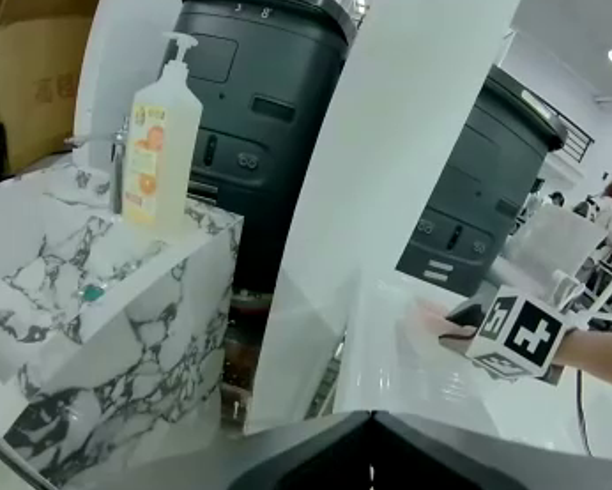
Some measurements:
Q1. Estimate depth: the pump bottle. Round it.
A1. Around 38 cm

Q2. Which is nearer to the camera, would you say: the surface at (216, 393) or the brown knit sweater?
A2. Not in view

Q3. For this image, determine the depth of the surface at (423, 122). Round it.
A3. Around 39 cm

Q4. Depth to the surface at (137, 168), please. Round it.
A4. Around 41 cm

